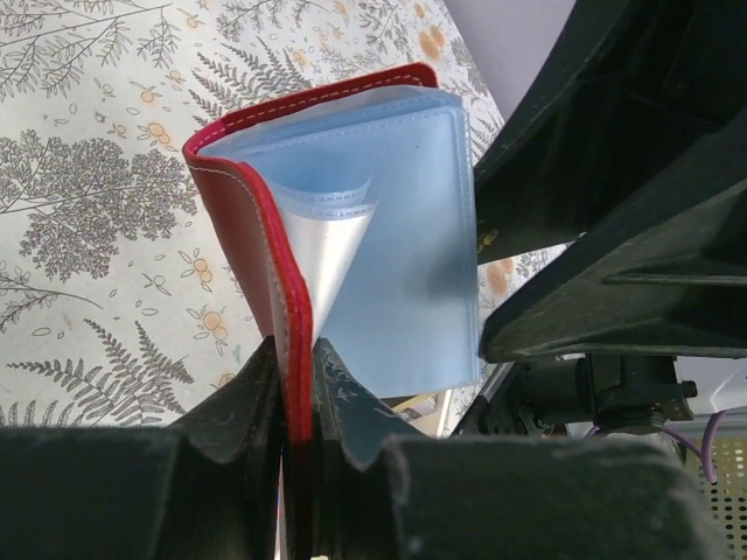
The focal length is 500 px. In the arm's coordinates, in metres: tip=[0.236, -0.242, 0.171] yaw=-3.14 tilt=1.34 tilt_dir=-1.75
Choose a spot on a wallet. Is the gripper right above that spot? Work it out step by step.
Wallet: at (332, 168)
Going straight down, the gripper lands at: (109, 413)
Offset right in the picture ≈ -0.022 m (measured in the arm's xy plane; from this camera angle, the point appears right of the landing spot)
Offset up in the picture ≈ 0.031 m
Picture right, in the arm's axes = (cos(yaw), sin(yaw)) = (cos(-3.14), sin(-3.14)) = (-1.000, -0.002)
Picture up, in the arm's axes = (-sin(yaw), cos(yaw)) = (0.002, -1.000)
Move = offset right * picture right + offset up * picture up = -0.022 * (-1.000, -0.002) + 0.031 * (0.002, -1.000) = (0.022, -0.031) m
Target = tip + move = (0.236, -0.242) + (0.022, -0.031) = (0.258, -0.273) m
Distance to move = sqrt(0.022^2 + (-0.031)^2) = 0.038 m
Lined up (within 0.02 m)? 0.038 >= 0.02, so no
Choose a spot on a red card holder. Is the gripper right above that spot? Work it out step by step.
Red card holder: at (238, 201)
Going straight down, the gripper lands at: (109, 413)
Offset right in the picture ≈ -0.039 m (measured in the arm's xy plane; from this camera angle, the point appears right of the landing spot)
Offset up in the picture ≈ 0.022 m
Picture right, in the arm's axes = (cos(yaw), sin(yaw)) = (cos(-3.14), sin(-3.14)) = (-1.000, -0.002)
Picture up, in the arm's axes = (-sin(yaw), cos(yaw)) = (0.002, -1.000)
Move = offset right * picture right + offset up * picture up = -0.039 * (-1.000, -0.002) + 0.022 * (0.002, -1.000) = (0.039, -0.022) m
Target = tip + move = (0.236, -0.242) + (0.039, -0.022) = (0.275, -0.264) m
Distance to move = sqrt(0.039^2 + (-0.022)^2) = 0.045 m
Lined up (within 0.02 m)? 0.045 >= 0.02, so no
